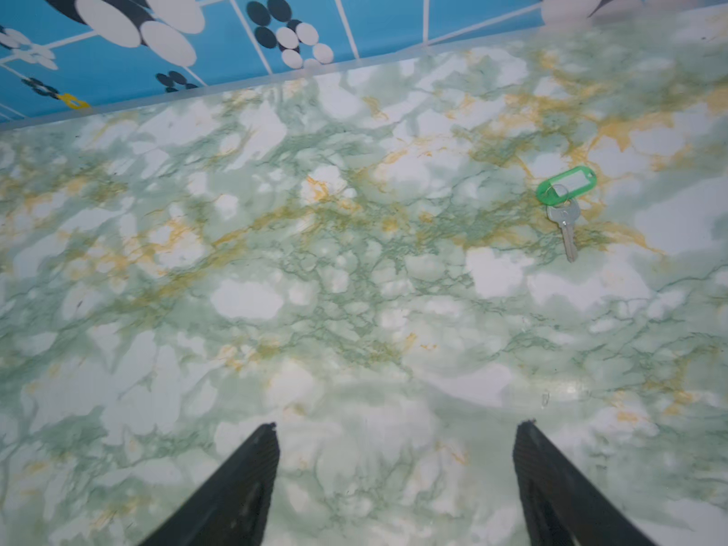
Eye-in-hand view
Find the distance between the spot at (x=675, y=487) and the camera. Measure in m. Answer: 0.185 meters
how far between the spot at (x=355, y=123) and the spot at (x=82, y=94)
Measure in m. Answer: 0.452 meters
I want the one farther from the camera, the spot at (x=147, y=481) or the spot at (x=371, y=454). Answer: the spot at (x=147, y=481)
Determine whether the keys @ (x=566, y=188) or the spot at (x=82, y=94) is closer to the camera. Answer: the keys @ (x=566, y=188)
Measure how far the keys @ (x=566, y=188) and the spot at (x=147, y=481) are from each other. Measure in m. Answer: 0.458 meters
